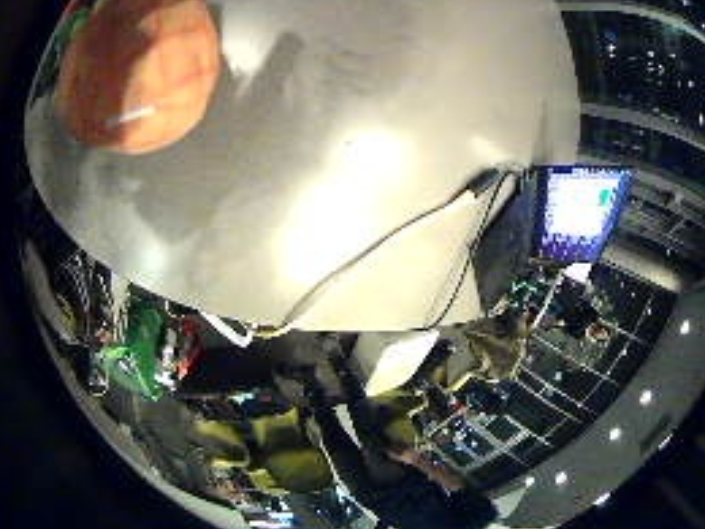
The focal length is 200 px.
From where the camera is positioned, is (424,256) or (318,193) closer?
(318,193)

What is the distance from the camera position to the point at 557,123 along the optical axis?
0.898 feet

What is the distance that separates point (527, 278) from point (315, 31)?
79.7 centimetres

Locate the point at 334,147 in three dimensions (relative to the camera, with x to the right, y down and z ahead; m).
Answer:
(-0.016, -0.086, 0.135)

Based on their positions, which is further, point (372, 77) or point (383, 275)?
point (383, 275)

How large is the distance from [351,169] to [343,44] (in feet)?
0.325

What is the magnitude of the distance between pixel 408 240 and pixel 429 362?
2637mm

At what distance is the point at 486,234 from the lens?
0.952 feet

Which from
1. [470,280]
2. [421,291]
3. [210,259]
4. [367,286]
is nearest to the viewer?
[210,259]

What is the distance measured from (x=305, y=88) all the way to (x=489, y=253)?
14.79 inches

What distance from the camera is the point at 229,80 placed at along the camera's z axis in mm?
81

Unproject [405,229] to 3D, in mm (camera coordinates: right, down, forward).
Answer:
(55, -35, 206)

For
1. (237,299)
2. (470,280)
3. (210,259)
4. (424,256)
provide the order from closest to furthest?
(210,259)
(237,299)
(424,256)
(470,280)

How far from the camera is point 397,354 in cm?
123.5

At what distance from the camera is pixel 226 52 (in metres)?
0.068

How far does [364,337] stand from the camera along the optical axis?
1.352 m

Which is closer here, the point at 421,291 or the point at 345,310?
the point at 345,310

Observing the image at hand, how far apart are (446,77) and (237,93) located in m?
0.192

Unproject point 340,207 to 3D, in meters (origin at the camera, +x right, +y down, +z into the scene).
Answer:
(-0.011, -0.047, 0.166)

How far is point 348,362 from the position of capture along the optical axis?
1.443m

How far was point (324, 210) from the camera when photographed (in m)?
0.162

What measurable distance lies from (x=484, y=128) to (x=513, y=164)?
0.135m

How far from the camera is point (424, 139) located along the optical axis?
0.161 meters
